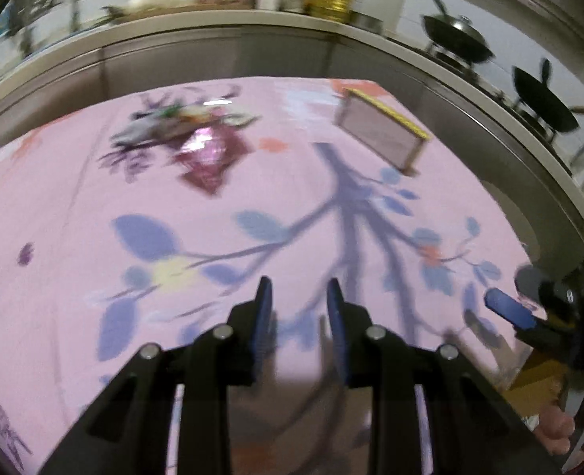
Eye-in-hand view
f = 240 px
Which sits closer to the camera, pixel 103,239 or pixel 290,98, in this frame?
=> pixel 103,239
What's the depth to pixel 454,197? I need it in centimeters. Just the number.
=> 27.9
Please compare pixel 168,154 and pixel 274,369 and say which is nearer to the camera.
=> pixel 274,369
